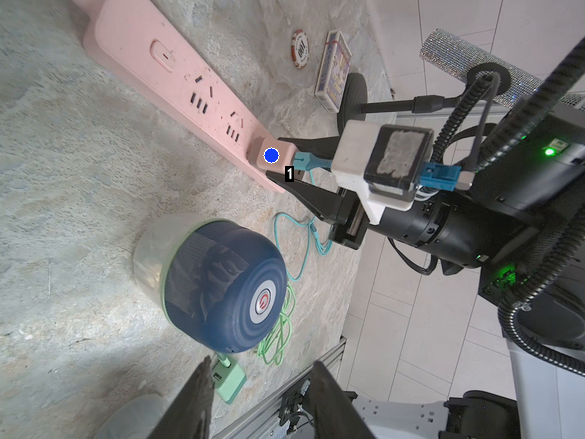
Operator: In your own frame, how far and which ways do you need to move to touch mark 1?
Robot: It needs 9 mm to the right, 38 mm up and 195 mm forward.
